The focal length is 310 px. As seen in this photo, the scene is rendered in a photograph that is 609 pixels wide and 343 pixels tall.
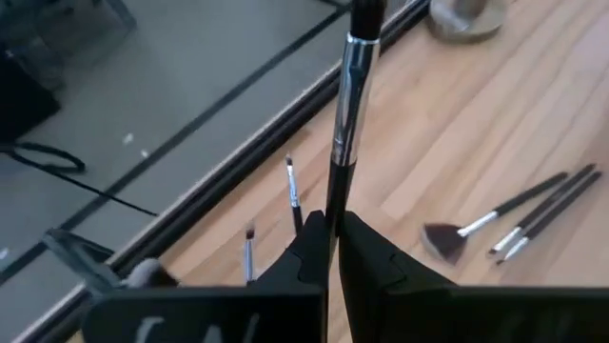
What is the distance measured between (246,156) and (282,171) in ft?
0.139

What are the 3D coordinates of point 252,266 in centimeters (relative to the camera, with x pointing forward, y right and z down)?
(29.0, -5.1, 8.6)

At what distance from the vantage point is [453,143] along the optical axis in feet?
1.076

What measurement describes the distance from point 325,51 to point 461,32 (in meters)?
1.456

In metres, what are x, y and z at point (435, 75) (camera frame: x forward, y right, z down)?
(0.381, 0.159, -0.122)

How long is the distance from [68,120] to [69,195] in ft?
1.798

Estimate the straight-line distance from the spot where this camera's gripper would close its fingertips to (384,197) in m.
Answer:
0.209

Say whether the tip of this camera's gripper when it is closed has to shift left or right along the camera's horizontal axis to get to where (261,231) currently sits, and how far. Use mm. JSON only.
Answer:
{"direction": "left", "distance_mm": 56}

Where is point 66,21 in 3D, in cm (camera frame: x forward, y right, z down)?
(216.0, -170.5, -108.2)

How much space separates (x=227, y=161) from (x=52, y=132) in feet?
6.371

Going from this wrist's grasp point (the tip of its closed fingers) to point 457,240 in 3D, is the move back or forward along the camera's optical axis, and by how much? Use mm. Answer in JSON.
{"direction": "forward", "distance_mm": 166}

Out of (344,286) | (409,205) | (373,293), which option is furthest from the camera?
(409,205)

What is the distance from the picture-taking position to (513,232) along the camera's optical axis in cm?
27.0

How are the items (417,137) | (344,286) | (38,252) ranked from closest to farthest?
(344,286), (417,137), (38,252)

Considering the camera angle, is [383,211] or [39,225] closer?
[383,211]

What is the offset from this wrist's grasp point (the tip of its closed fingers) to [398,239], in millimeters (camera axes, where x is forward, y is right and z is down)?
(175, 74, 41)

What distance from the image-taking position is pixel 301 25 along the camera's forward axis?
1.914 m

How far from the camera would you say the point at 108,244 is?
4.291 ft

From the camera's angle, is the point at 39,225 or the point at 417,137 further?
the point at 39,225

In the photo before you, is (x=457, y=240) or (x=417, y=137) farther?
(x=417, y=137)

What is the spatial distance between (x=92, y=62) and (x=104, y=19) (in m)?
0.488

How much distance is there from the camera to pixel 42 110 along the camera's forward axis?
5.893ft

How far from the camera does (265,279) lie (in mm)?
62

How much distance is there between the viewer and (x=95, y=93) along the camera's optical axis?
1.844 m

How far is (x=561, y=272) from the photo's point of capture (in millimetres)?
250

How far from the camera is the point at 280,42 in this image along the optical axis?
185.5cm

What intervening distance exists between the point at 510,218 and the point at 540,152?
0.085 metres
